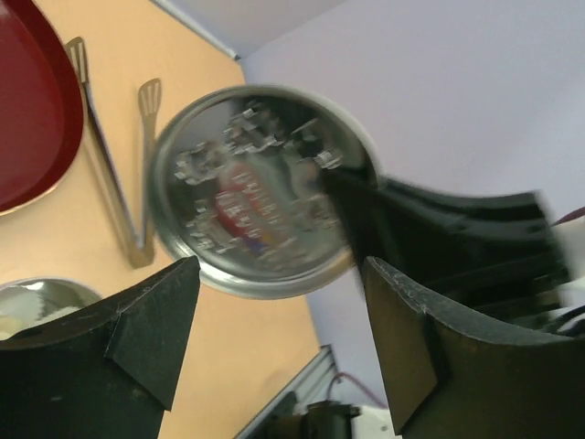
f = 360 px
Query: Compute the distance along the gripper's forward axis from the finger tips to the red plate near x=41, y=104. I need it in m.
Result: 0.251 meters
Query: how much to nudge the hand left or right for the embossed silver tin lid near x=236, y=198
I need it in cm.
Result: 2.9 centimeters to the left
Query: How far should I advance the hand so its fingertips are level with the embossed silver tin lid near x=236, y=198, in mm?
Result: 65 millimeters
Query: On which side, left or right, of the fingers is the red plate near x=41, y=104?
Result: left
